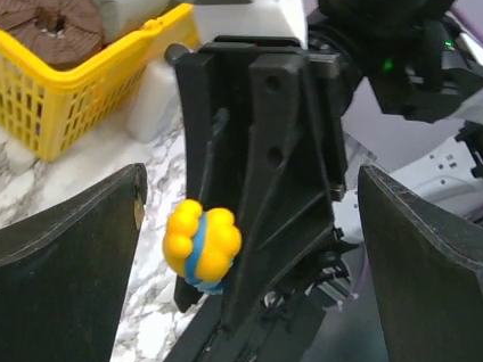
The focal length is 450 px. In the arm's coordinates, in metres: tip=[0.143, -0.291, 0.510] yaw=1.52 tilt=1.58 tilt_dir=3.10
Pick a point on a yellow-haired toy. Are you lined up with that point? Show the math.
Yellow-haired toy: pixel (202, 243)
Going straight down, the gripper lands at: (189, 252)
Error right in the image ≈ 0.005 m
Error up in the image ≈ 0.004 m
Image right, in the arm's axes = (cos(yaw), sin(yaw)) = (cos(1.52), sin(1.52)) = (0.051, 0.999)
Image up, in the arm's axes = (-sin(yaw), cos(yaw)) = (-0.999, 0.051)
Move = error right × image right + error up × image up = 0.005 × (0.051, 0.999) + 0.004 × (-0.999, 0.051) = (-0.004, 0.005) m
Goal = tip + move = (0.143, -0.291) + (-0.004, 0.005) = (0.139, -0.286) m
Length of the move = √((-0.004)² + 0.005²) = 0.006 m
Lined up (within 0.02 m)? 0.006 < 0.02, so yes
